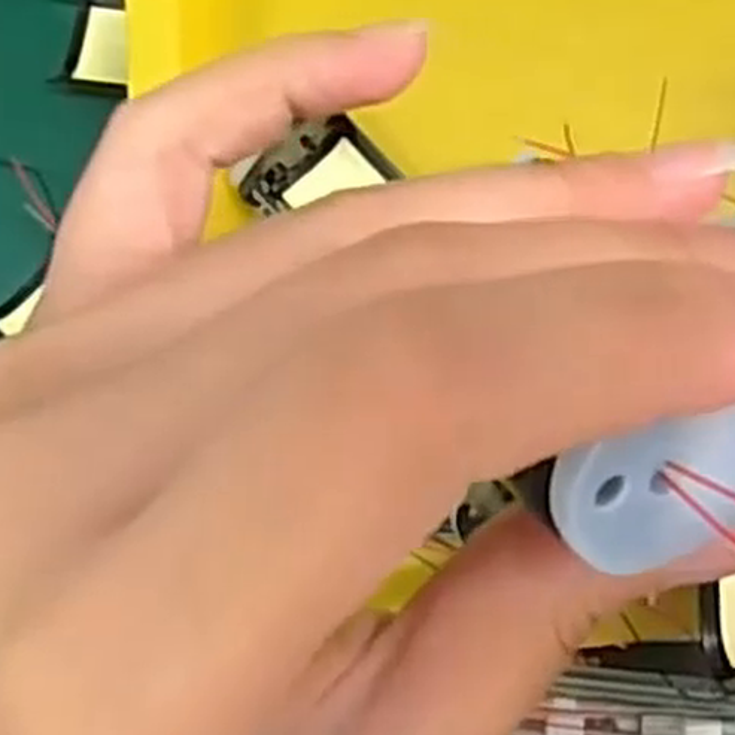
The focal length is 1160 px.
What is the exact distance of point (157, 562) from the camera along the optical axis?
0.093 meters

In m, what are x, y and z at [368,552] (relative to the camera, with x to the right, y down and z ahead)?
(0.000, 0.014, 0.090)

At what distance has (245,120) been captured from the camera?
0.140 meters

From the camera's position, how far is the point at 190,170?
5.53 inches

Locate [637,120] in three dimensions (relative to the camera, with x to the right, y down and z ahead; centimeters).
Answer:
(7.9, -7.2, 32.9)

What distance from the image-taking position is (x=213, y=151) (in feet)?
0.461

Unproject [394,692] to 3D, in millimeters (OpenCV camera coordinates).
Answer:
(3, 34, 126)

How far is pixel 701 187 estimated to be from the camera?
13.0 centimetres

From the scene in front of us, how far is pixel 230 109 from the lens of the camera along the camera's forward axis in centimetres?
13.9

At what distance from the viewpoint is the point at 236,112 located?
0.139m

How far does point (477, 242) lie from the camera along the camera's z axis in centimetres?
10.9

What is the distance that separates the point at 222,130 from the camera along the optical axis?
0.459 ft
